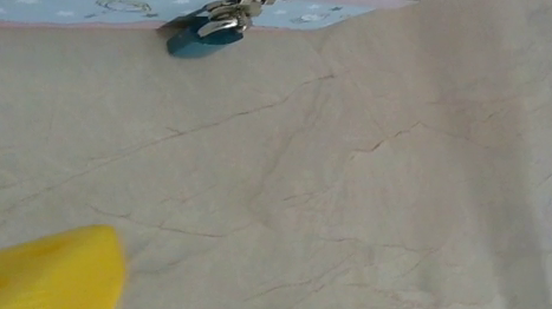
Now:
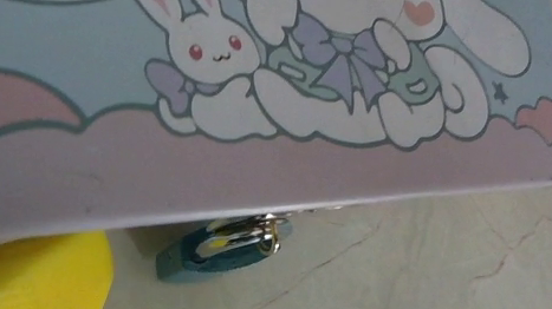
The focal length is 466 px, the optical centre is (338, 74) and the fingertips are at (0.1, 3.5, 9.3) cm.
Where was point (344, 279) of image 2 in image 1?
[256, 126]
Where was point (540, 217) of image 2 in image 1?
[417, 122]
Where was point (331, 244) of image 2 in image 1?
[251, 102]
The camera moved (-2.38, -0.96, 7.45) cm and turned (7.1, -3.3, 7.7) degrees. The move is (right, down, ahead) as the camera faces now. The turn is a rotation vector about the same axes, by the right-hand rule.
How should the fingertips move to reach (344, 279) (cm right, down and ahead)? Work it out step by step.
Same point in image 1: (256, 126)
Lens distortion: small
Corrected for the turn = (256, 126) rotated by (-7.1, 3.3, -7.7) degrees = (294, 194)
Shift in y = 194 - 279 = -85 px
Pixels from centre = 194 - 74 = 120 px
Depth = (focal length * move down - pixels from centre * move ahead) / shift = (466 * (-0.96) - 120 * 7.45) / (-85) = (-447.36 - 894) / (-85) = -1341.36 / (-85) = 15.8 cm
Right of the camera = (x - centre x) * depth / focal length = (344 - 338) * 15.8 / 466 = 0.2 cm
Down from the camera = (y - centre y) * depth / focal length = (279 - 74) * 15.8 / 466 = 7.0 cm
Offset = (right, down, depth) - fingertips = (0.2, 7.0, 15.8) - (0.1, 3.5, 9.3) = (0.1, 3.5, 6.5) cm
Between the fingers? no
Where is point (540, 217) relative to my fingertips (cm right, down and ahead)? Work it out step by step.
Same point in image 1: (417, 122)
Lens distortion: small
Corrected for the turn = (417, 122) rotated by (-7.1, 3.3, -7.7) degrees = (457, 169)
Shift in x = 457 - 540 = -83 px
Pixels from centre = 457 - 338 = 119 px
Depth = (focal length * move right - pixels from centre * move ahead) / shift = (466 * (-2.38) - 119 * 7.45) / (-83) = (-1109.08 - 886.55) / (-83) = -1995.63 / (-83) = 24.0 cm
Right of the camera ~ 10.6 cm
Down from the camera ~ 7.5 cm
Offset = (right, down, depth) - fingertips = (10.6, 7.5, 24.0) - (0.1, 3.5, 9.3) = (10.5, 4.0, 14.7) cm
Between the fingers? no
